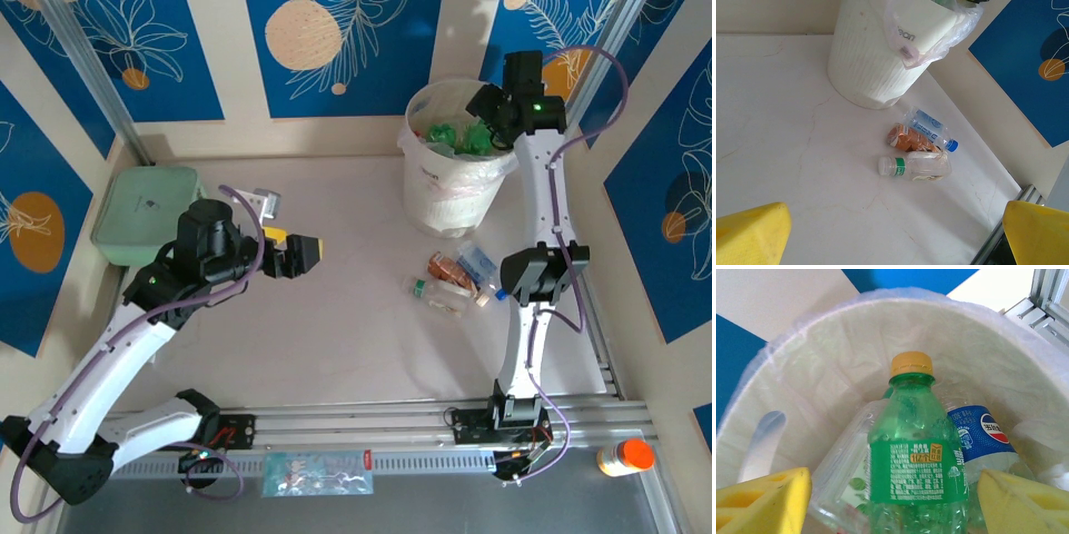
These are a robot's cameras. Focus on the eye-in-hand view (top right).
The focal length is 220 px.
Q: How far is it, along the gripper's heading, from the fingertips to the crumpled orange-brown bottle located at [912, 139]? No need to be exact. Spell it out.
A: Three hundred seventy millimetres.
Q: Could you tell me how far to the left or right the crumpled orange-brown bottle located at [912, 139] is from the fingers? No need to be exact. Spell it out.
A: Right: forty millimetres.
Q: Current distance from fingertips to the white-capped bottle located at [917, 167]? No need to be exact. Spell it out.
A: Three hundred eighty-four millimetres.
